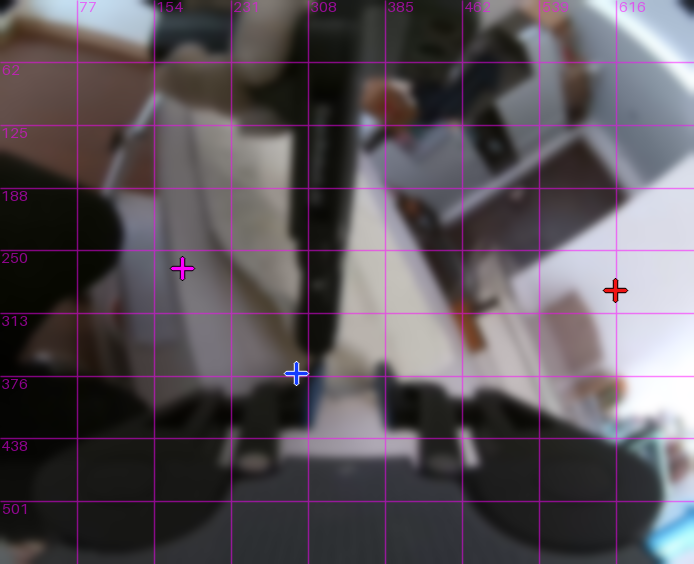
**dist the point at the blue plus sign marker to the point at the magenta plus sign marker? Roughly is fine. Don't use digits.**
nine centimetres

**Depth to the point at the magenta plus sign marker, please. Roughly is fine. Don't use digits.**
fifteen centimetres

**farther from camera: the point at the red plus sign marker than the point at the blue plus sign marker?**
yes

